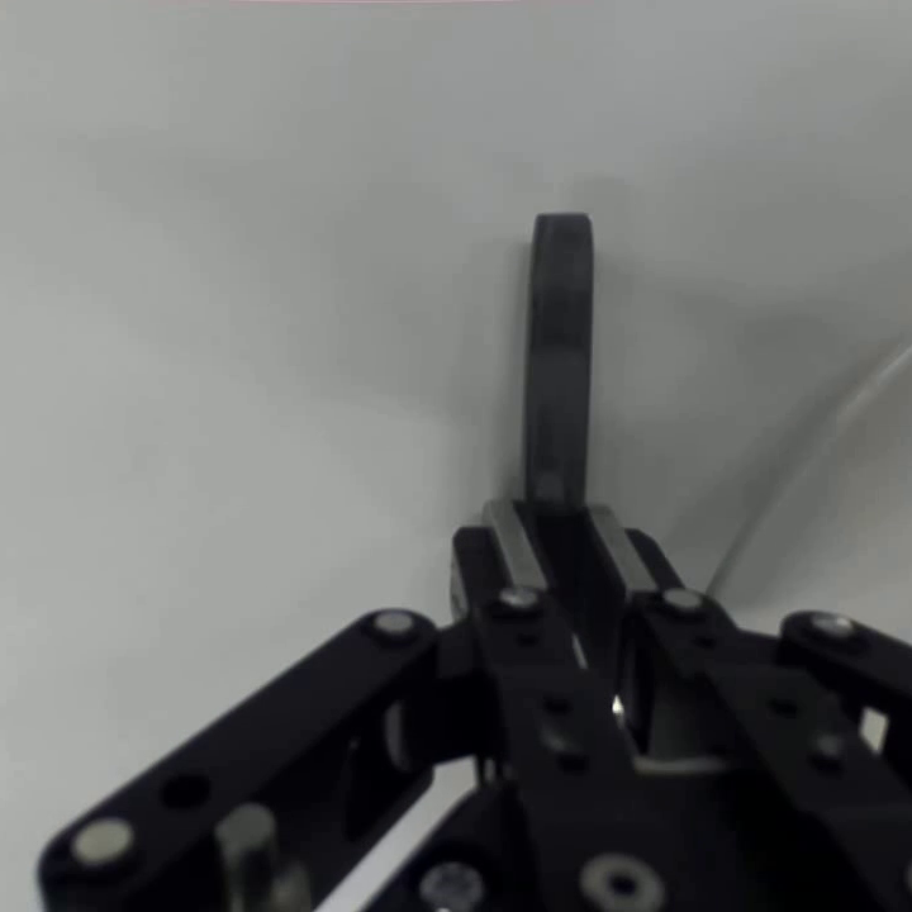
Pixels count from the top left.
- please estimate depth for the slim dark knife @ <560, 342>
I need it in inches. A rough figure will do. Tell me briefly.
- The range from the camera to the slim dark knife @ <560, 342> is 6 inches.
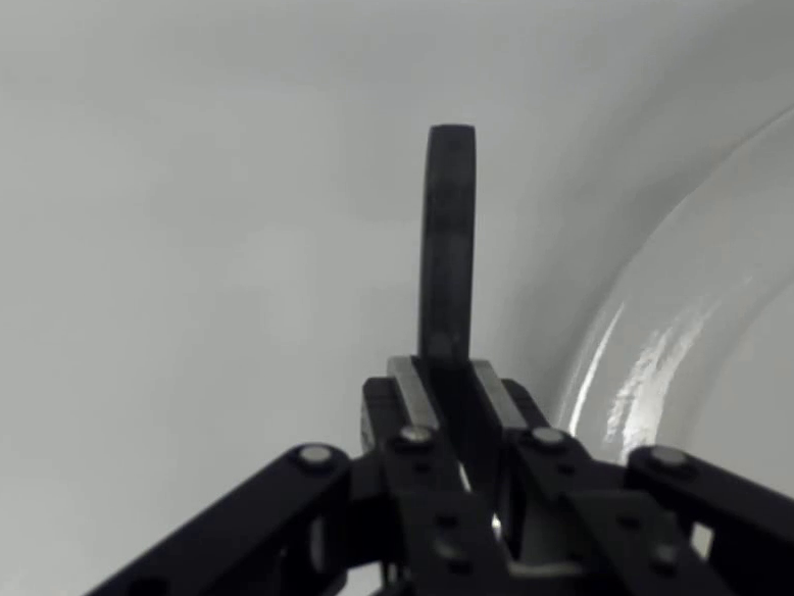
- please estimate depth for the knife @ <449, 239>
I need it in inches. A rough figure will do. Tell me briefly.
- The range from the camera to the knife @ <449, 239> is 6 inches.
